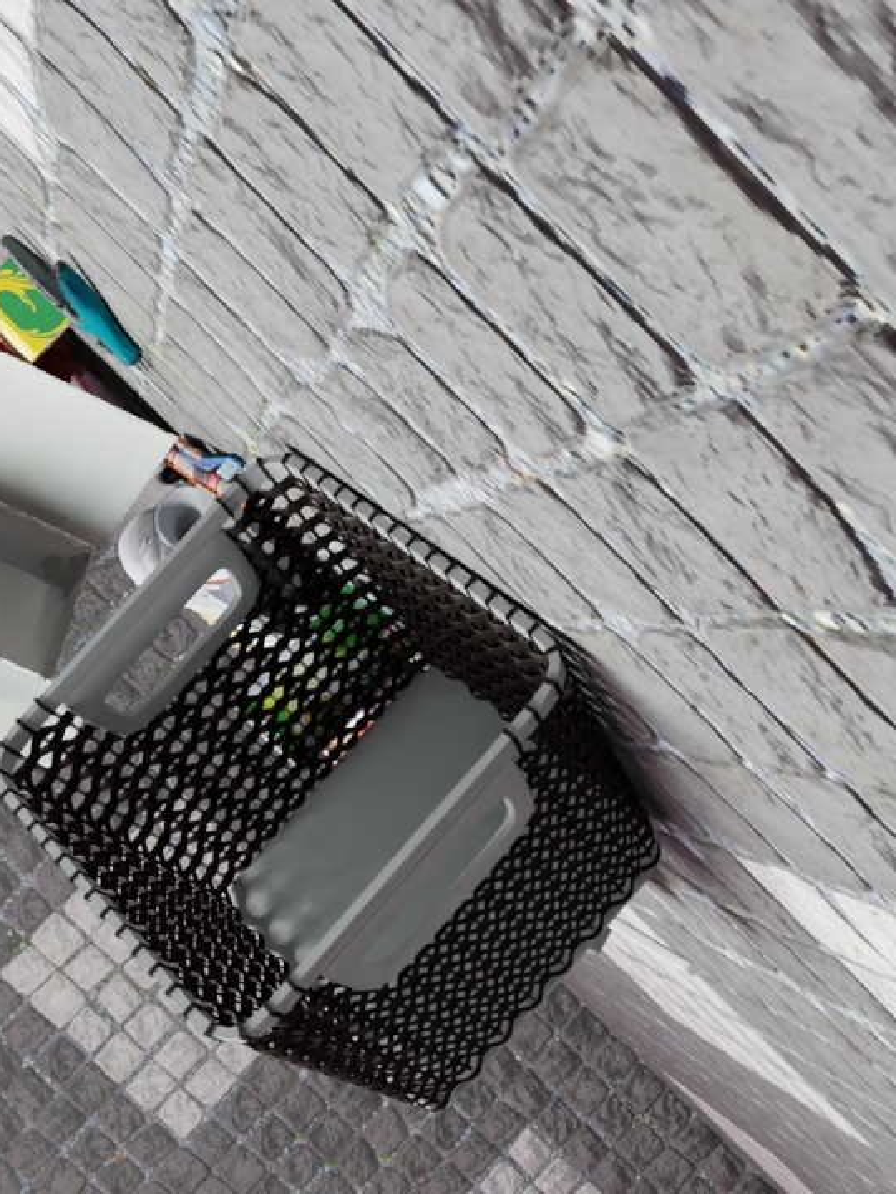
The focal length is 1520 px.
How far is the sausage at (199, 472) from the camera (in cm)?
111.2
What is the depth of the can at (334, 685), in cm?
103.1
